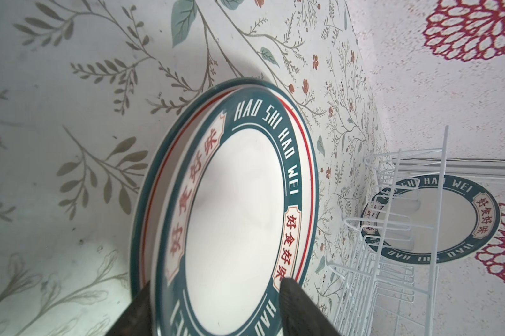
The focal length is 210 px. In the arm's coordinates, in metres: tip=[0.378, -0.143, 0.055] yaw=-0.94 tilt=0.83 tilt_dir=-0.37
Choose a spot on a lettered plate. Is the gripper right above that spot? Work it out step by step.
Lettered plate: pixel (232, 216)
Going straight down, the gripper lands at: (177, 263)
Error right in the image ≈ 0.047 m
Error up in the image ≈ 0.015 m
Image right, in the arm's axes = (cos(yaw), sin(yaw)) = (cos(-0.94), sin(-0.94)) = (0.590, -0.808)
Image up, in the arm's axes = (-sin(yaw), cos(yaw)) = (0.808, 0.590)
Move = error right × image right + error up × image up = 0.047 × (0.590, -0.808) + 0.015 × (0.808, 0.590) = (0.040, -0.029) m
New position = tip + move = (0.378, -0.143) + (0.040, -0.029) = (0.418, -0.172) m
Length of the move = √(0.040² + (-0.029)²) = 0.049 m
Lined up (within 0.02 m)? 0.049 ≥ 0.02, so no
